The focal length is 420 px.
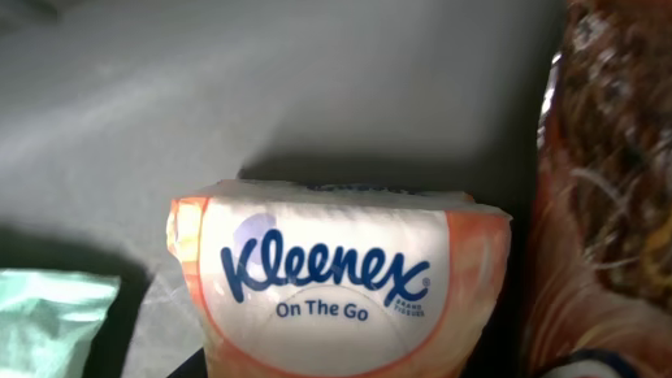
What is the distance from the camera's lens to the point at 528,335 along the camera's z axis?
84mm

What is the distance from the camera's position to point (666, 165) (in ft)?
0.240

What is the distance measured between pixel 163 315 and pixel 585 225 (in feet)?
0.297

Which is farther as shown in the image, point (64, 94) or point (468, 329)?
point (64, 94)

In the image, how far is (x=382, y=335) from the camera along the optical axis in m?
0.064

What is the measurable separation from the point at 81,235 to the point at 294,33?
0.065 meters

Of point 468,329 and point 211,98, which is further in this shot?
point 211,98

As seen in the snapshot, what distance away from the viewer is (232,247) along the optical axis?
64mm

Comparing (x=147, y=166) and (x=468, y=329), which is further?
(x=147, y=166)

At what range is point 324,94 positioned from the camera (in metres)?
0.088

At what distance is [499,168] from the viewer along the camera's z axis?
90 mm

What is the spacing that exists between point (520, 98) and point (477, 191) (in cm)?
2.1

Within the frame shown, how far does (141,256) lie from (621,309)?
98 mm

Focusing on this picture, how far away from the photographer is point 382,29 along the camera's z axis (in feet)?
0.278

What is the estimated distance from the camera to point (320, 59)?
0.283 feet

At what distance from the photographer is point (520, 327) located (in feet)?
0.284

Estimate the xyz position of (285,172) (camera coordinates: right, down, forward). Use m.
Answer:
(-0.011, -0.004, 0.091)

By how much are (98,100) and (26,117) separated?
0.054 ft

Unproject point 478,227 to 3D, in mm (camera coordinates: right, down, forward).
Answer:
(22, 6, 65)

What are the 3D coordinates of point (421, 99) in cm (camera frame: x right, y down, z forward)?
(1.7, -1.8, 8.7)

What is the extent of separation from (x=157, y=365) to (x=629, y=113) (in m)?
0.111
